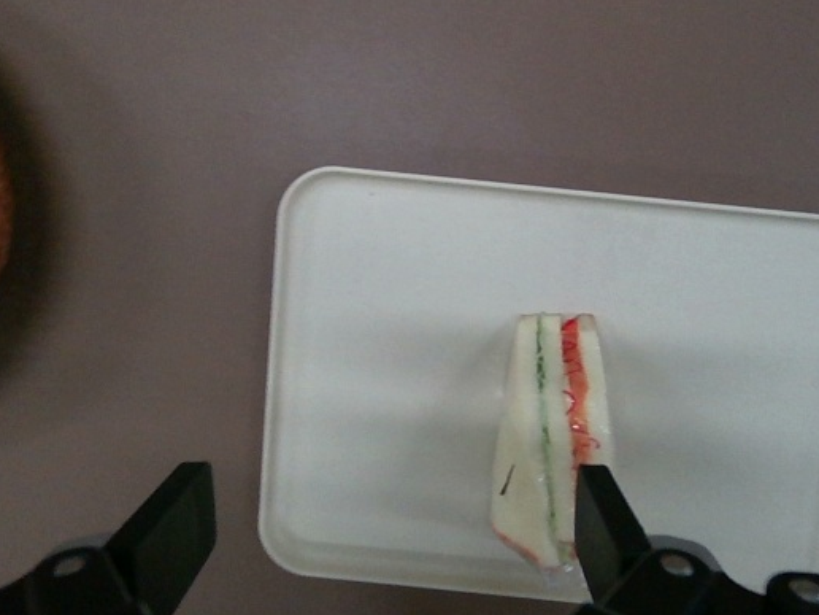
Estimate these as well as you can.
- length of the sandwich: 6 inches
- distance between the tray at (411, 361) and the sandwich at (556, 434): 4 inches
